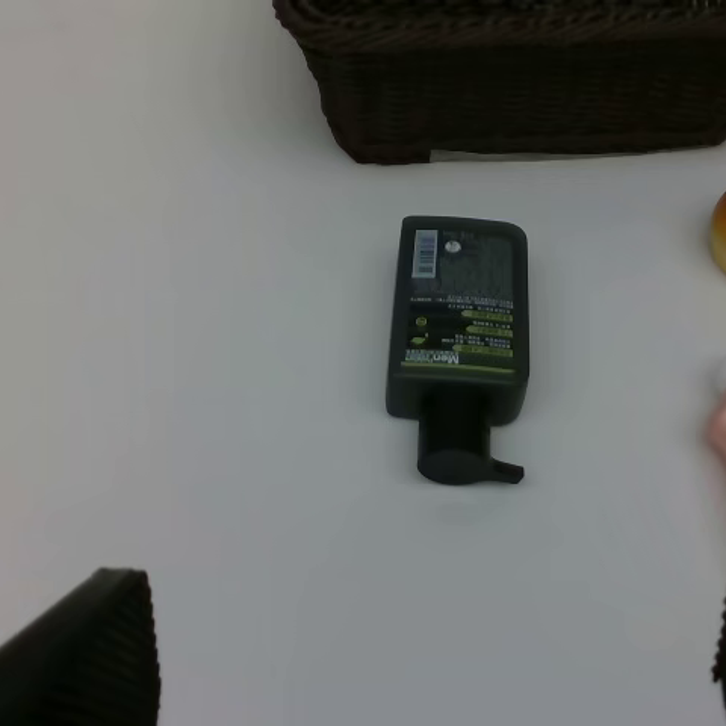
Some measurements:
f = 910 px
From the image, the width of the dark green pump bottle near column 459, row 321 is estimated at 0.06 m.
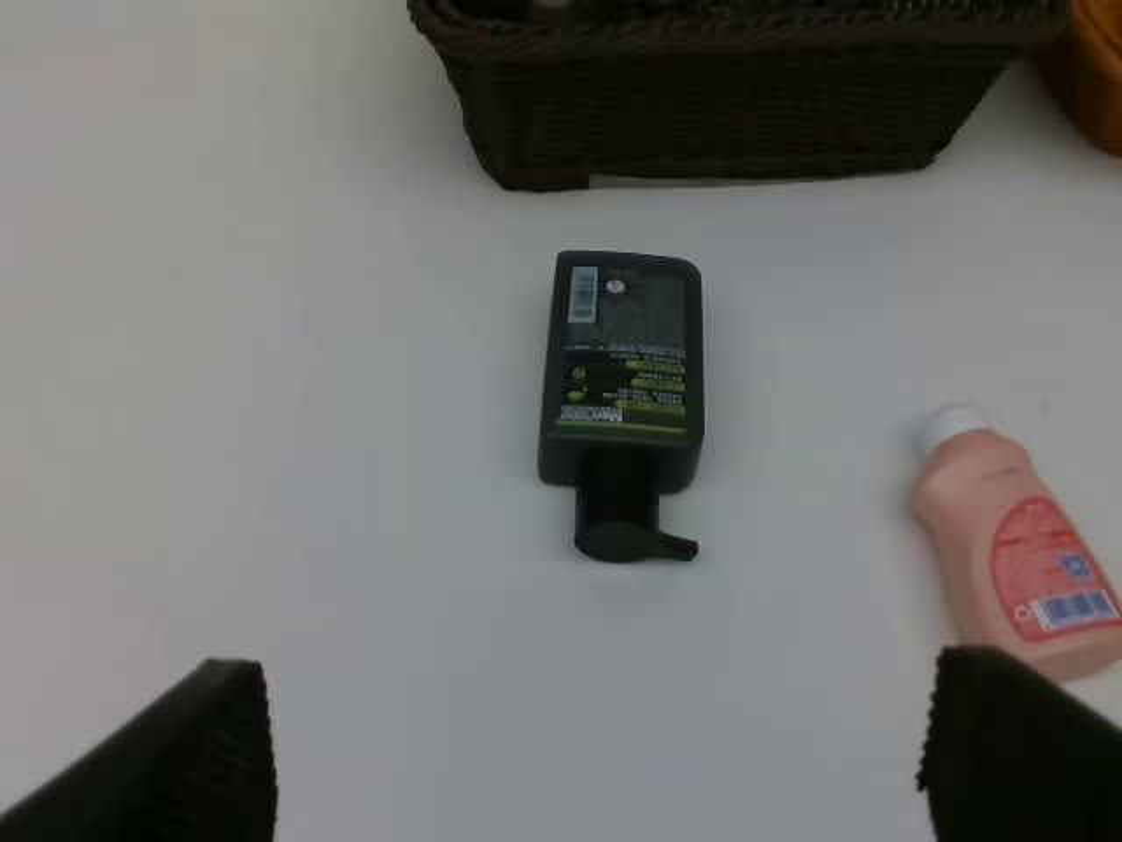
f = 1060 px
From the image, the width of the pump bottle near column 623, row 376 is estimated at 0.06 m.
